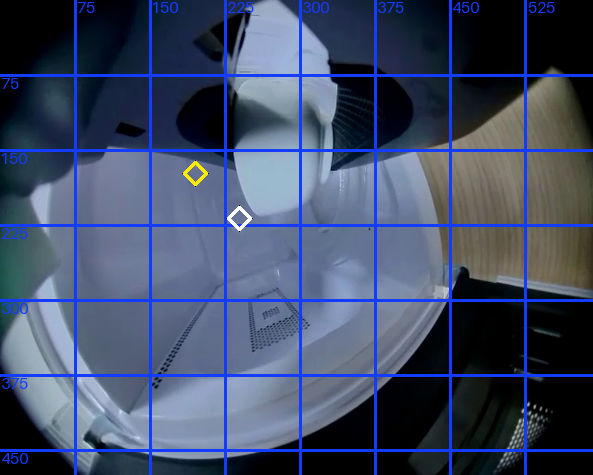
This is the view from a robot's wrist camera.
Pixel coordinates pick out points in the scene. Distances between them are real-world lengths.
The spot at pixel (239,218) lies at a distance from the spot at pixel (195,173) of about 5.4 inches.
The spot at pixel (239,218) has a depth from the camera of 10.9 inches.
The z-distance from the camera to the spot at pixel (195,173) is 9.5 inches.
